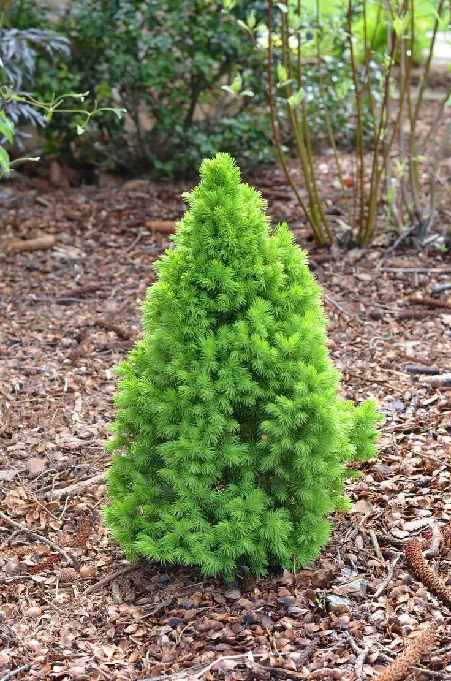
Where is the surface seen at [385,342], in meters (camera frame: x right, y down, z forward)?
(0.85, 0.01, 4.03)

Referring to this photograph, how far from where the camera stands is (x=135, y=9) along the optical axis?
231 inches

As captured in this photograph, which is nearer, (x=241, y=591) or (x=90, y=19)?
(x=241, y=591)

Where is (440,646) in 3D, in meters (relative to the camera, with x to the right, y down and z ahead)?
(0.59, 0.84, 2.09)

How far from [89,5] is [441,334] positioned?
3.88 m

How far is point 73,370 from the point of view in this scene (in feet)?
12.6

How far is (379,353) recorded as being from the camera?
3.89 m

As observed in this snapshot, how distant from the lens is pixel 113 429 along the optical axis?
7.74 ft

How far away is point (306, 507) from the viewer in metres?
2.26

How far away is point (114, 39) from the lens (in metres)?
5.91

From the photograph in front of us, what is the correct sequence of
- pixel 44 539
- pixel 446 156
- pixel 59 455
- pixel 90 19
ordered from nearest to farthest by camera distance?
pixel 44 539 → pixel 59 455 → pixel 90 19 → pixel 446 156

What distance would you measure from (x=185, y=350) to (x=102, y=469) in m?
1.07

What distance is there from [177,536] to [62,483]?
94 cm

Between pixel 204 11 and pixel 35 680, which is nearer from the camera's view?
pixel 35 680

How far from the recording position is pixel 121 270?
5.07 m

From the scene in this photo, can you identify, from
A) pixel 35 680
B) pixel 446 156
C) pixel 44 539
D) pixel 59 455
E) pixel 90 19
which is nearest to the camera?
pixel 35 680

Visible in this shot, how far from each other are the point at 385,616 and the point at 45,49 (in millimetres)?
5392

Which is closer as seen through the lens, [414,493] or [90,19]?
[414,493]

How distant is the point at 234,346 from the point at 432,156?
17.1 feet

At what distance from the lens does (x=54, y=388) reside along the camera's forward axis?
3.66 metres

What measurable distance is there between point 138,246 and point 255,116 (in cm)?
160

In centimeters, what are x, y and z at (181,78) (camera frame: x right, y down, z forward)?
(-35, -209, 604)

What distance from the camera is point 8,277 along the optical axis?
4.99 m
